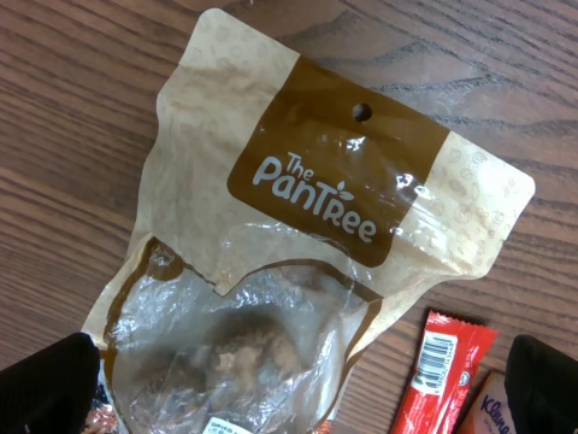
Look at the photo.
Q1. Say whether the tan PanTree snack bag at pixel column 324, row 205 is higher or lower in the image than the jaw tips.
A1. higher

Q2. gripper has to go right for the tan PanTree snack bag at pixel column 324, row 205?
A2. yes

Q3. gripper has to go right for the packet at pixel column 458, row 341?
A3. yes

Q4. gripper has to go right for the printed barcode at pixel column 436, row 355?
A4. yes

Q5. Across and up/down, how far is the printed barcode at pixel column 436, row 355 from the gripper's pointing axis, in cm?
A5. 7 centimetres to the right / 7 centimetres down

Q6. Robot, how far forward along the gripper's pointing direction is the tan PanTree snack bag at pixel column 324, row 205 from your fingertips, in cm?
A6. 7 centimetres

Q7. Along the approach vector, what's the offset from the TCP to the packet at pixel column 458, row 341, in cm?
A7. 7 centimetres

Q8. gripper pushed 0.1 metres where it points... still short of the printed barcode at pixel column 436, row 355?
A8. no

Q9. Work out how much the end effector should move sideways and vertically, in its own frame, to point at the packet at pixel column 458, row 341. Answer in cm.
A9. 8 centimetres to the right / 6 centimetres down

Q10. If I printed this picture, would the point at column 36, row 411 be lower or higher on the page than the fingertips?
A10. lower

